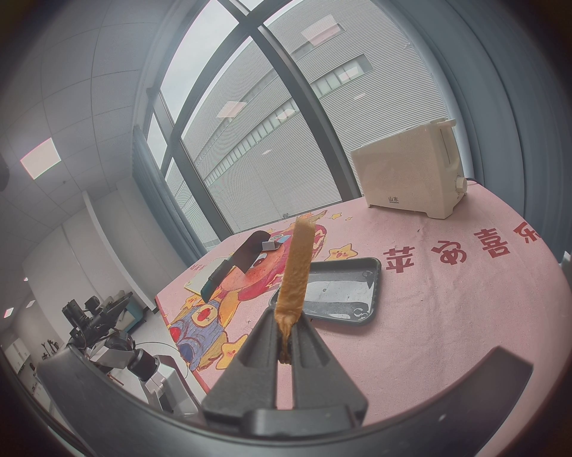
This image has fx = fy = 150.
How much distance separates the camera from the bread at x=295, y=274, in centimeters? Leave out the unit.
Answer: 7.2
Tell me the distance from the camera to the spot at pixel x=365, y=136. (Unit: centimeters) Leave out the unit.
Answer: 62.3
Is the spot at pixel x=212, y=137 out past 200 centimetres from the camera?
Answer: no
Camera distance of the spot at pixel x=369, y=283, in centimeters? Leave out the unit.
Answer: 18.1
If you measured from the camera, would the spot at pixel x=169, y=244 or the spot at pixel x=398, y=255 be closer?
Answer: spot at pixel x=398, y=255
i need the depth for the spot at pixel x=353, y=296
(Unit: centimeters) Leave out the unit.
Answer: 17.6
